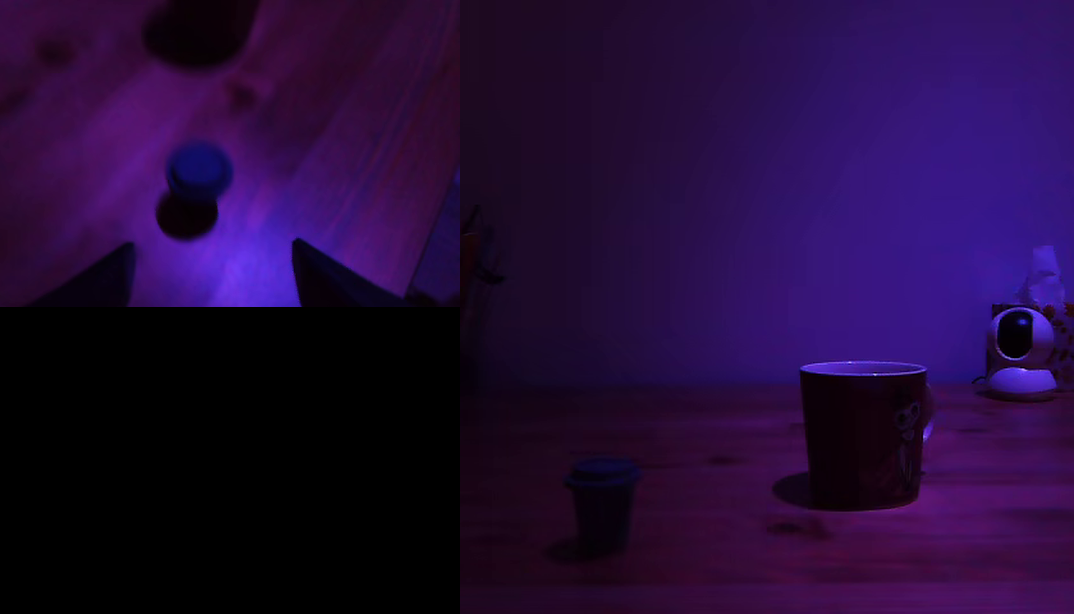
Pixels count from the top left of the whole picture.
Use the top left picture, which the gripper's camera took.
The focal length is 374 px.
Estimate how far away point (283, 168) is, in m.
0.252
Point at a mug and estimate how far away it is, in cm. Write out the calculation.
Position in the image: (205, 9)
Endpoints: (170, 10), (255, 10)
Size in pixels = 255 - 170 = 85 px
Actual size ≈ 6.5 cm
Depth = focal length · actual size / size in pixels = 374 · 6.5 / 85 = 28.6 cm
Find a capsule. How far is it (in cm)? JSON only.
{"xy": [198, 170], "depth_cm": 19.9}
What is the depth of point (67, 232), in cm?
22.5
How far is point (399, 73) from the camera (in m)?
0.301
